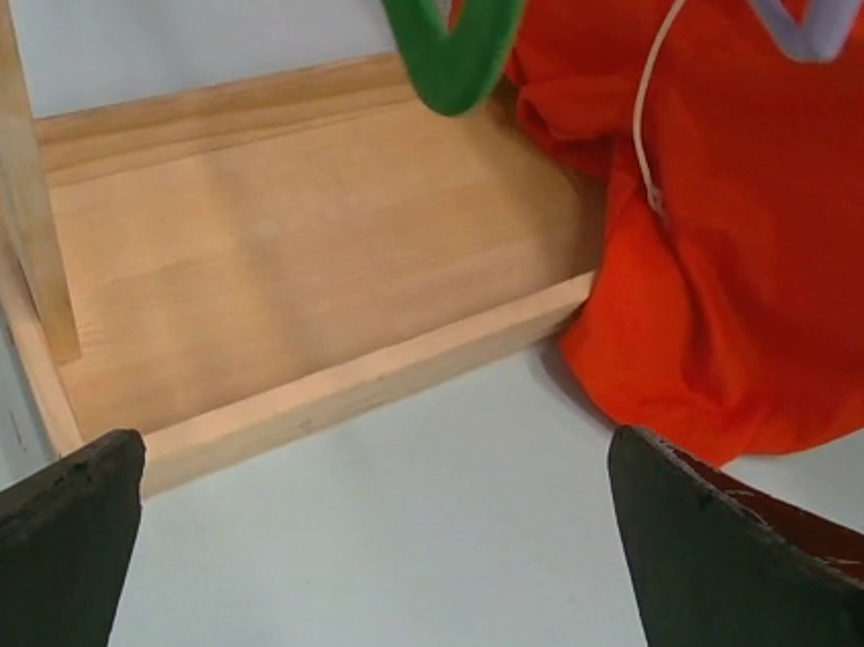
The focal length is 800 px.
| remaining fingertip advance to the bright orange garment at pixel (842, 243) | 26 cm. |
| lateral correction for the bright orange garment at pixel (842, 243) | Right. |
